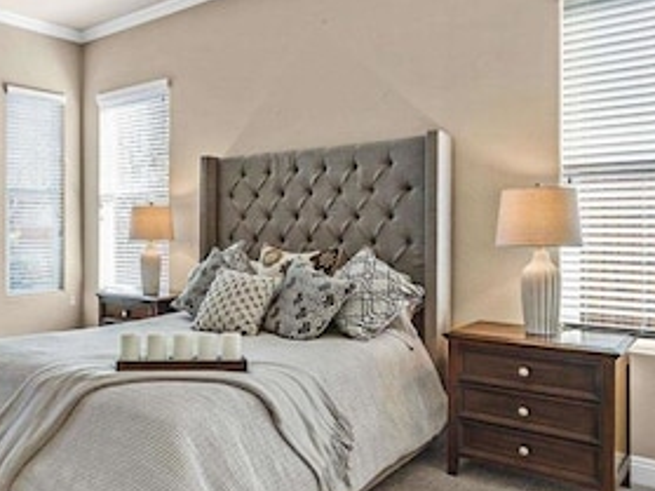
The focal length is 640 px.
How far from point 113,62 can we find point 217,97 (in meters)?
1.28

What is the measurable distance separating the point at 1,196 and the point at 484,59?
3681 millimetres

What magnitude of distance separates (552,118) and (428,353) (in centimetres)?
135

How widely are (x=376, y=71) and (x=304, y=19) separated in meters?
0.68

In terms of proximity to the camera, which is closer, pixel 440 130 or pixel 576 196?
pixel 576 196

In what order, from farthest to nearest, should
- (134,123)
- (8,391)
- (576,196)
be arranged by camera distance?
(134,123) → (576,196) → (8,391)

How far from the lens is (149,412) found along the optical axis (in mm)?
1975

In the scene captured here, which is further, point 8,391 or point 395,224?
point 395,224

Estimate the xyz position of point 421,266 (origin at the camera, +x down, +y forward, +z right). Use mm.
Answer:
(114, 3717, 469)

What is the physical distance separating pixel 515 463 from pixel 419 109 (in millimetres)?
1962

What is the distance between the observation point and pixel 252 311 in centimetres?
335

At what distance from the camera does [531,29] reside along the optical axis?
11.8 ft

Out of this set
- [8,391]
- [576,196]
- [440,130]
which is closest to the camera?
[8,391]

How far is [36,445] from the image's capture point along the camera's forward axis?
6.85ft

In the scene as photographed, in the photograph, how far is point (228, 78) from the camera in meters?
4.64

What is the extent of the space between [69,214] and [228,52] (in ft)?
6.83

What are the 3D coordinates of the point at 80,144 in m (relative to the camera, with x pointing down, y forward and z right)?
(-0.92, 5.49, -2.25)

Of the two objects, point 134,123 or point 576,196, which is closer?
point 576,196

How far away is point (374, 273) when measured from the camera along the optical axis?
347 centimetres

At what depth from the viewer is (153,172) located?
16.7ft

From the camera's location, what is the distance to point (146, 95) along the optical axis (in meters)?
5.08

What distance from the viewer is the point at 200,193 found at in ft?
14.9

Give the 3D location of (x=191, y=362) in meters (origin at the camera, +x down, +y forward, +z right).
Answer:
(0.45, 2.42, -0.54)
